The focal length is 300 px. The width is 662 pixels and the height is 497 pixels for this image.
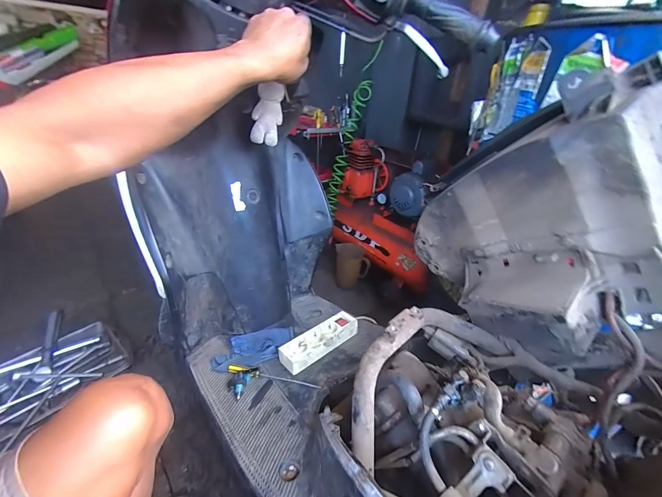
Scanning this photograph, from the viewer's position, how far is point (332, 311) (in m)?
0.789

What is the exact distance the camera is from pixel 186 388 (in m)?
0.820

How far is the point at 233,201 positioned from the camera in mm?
563

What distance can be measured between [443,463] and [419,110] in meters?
1.180

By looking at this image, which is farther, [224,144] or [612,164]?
[224,144]

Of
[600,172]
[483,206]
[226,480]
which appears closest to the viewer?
[600,172]

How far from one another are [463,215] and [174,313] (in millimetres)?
527

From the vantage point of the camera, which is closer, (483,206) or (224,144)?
(483,206)

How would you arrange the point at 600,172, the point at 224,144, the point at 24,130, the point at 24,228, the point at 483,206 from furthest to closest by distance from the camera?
1. the point at 24,228
2. the point at 224,144
3. the point at 483,206
4. the point at 600,172
5. the point at 24,130

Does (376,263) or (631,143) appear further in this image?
(376,263)

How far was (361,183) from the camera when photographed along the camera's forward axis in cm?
129.1

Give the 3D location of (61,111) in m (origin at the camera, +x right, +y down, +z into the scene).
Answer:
(-0.240, -0.122, 0.267)

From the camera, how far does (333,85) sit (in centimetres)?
132.0

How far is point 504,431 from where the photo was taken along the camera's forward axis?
305mm

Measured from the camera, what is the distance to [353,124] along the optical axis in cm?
131.1

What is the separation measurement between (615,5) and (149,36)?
0.716 metres

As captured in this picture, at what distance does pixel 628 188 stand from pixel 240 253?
56.2 cm

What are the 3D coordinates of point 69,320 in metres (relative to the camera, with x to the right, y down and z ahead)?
(-0.917, 0.252, 1.053)

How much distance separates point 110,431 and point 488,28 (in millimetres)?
668

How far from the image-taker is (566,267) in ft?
1.206

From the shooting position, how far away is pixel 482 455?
28.3cm

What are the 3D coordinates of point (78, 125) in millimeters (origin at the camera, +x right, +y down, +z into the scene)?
(-234, -114, 278)

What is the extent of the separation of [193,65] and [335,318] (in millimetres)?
546
